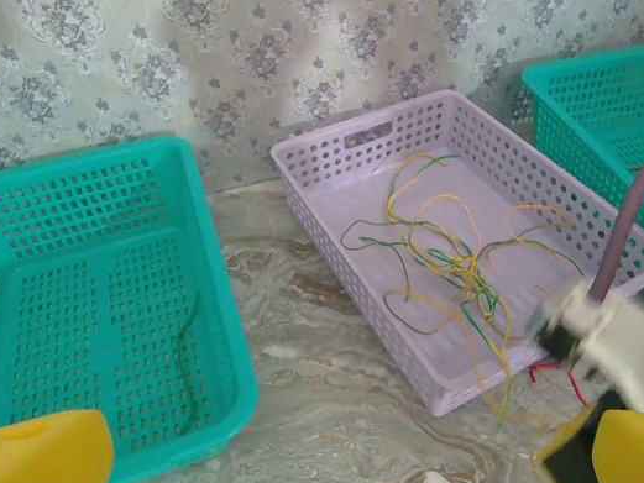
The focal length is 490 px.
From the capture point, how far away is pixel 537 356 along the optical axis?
1.386 ft

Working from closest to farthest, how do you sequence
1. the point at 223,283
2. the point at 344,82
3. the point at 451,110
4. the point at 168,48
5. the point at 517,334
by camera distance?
the point at 223,283 < the point at 517,334 < the point at 168,48 < the point at 344,82 < the point at 451,110

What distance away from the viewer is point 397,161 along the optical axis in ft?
2.089

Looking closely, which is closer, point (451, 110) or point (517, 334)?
point (517, 334)

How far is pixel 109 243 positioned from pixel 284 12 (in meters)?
0.319

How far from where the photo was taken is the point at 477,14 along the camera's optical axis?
22.05 inches

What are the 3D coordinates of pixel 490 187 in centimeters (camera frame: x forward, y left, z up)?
(59.3, -20.8, 6.7)

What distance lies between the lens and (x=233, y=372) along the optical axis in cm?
34.5

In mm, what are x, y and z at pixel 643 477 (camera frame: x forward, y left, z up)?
(76, -53, -39)

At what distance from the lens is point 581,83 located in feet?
2.002

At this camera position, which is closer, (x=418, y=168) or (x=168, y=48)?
(x=168, y=48)

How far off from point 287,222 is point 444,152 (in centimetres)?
23.5

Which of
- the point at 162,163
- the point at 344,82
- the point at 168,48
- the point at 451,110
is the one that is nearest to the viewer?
the point at 168,48

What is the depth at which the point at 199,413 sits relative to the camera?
0.420 metres

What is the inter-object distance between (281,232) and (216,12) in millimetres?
237

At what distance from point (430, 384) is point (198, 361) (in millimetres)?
220

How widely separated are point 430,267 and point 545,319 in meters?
0.282

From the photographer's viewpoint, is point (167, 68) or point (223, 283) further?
point (167, 68)

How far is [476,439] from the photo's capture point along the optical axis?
1.285ft

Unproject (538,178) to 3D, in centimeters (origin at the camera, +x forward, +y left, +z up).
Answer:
(52.1, -23.7, 6.9)

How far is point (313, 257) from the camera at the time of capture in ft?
1.775

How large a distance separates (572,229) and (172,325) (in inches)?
16.71

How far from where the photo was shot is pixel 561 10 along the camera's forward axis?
0.588 meters
